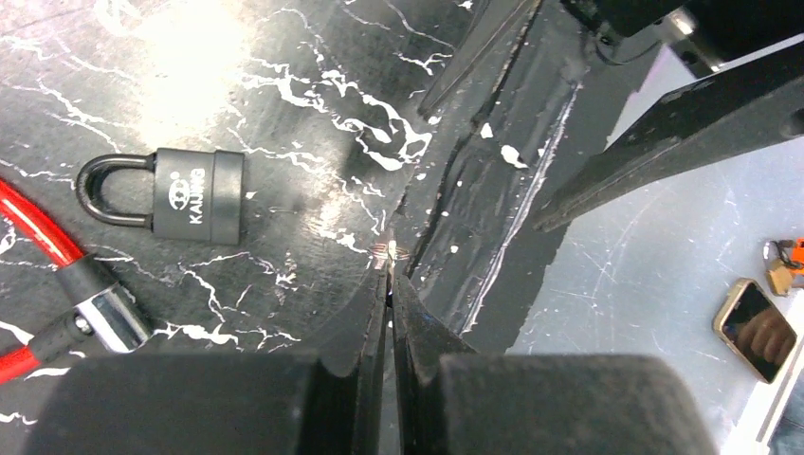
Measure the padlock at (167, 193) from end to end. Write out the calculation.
Physical span ~ 8.8 cm
Edges: (76, 188), (240, 198)
Apparent span = sqrt((240 - 76)**2 + (198 - 188)**2) = 164 px
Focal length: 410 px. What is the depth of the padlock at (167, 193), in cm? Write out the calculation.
Distance from the camera = focal length * physical span / apparent span = 410 * 8.8 / 164 = 22.0 cm
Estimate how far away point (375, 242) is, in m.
0.306
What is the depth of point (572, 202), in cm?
14.2
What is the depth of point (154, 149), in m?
0.246
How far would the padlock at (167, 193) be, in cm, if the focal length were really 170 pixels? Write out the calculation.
Distance from the camera = focal length * physical span / apparent span = 170 * 8.8 / 164 = 9.1 cm
